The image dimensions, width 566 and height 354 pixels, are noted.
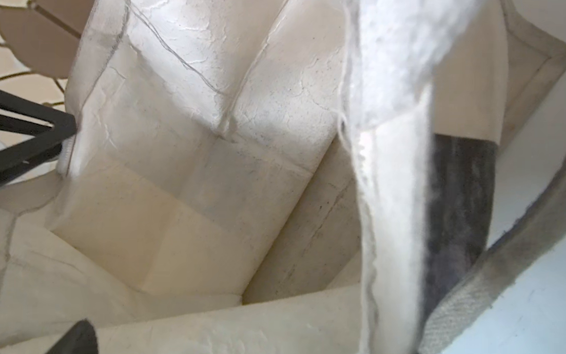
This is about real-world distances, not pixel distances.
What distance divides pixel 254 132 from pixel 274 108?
0.028 m

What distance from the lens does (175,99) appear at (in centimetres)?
28.6

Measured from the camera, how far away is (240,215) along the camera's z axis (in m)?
0.328

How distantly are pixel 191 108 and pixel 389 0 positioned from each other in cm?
24.7

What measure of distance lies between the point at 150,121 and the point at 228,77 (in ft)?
0.253

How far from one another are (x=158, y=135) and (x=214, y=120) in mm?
51

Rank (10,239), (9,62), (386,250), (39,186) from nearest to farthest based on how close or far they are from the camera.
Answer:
1. (386,250)
2. (10,239)
3. (39,186)
4. (9,62)

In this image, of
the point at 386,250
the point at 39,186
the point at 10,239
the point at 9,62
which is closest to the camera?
the point at 386,250

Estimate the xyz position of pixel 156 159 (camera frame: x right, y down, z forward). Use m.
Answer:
(-0.114, -0.015, 0.297)

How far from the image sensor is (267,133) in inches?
11.82

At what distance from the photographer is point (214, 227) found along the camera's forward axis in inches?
12.93

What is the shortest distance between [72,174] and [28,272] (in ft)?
0.250

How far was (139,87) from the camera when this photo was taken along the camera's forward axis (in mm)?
271

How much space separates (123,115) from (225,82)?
90 mm

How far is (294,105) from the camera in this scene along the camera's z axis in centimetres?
28.7

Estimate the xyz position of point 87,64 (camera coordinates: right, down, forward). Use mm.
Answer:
(-160, -87, 256)

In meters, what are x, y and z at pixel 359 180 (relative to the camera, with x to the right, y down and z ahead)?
(0.016, 0.000, 0.079)

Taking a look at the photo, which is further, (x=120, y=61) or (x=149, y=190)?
(x=149, y=190)

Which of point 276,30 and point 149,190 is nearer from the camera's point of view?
point 276,30

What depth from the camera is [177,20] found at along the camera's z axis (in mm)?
237

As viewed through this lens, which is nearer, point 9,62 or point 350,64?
point 350,64

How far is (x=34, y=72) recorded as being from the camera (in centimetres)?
44.3

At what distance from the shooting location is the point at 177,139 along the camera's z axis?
0.983 feet
